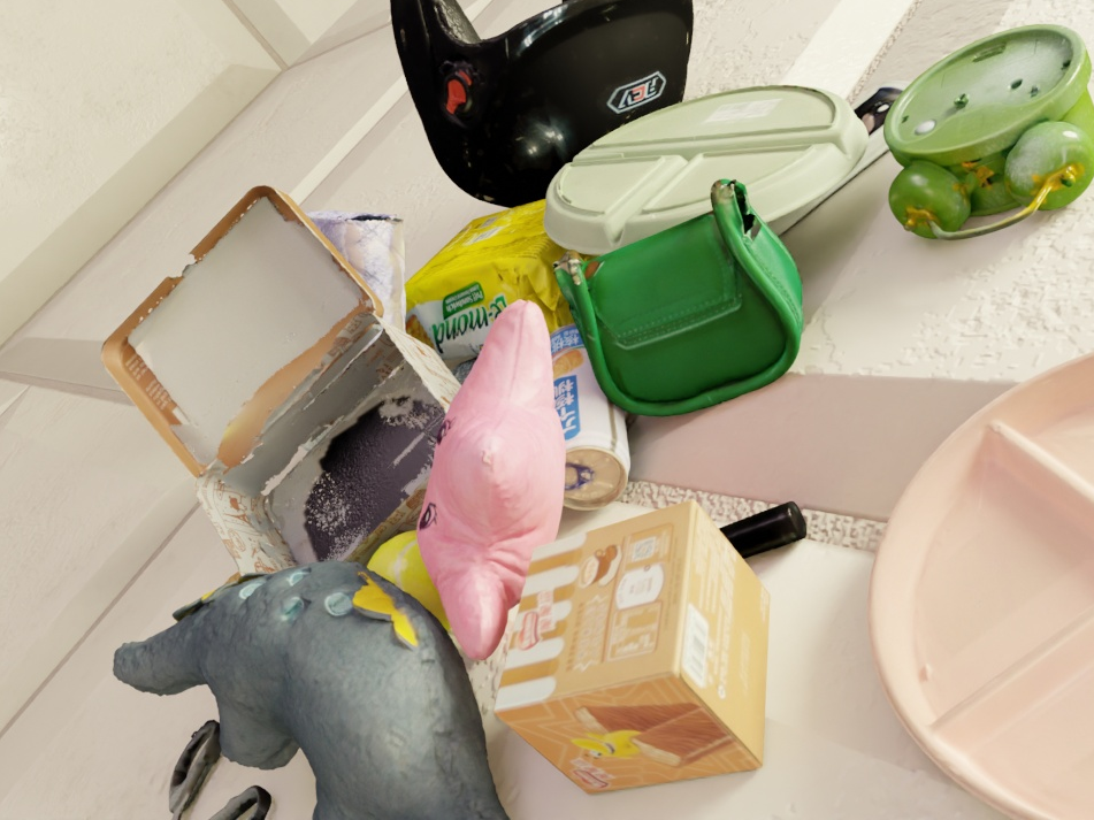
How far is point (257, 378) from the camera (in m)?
0.67
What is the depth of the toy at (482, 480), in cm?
55.9
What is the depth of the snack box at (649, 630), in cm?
48.3
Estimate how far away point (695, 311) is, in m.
0.59
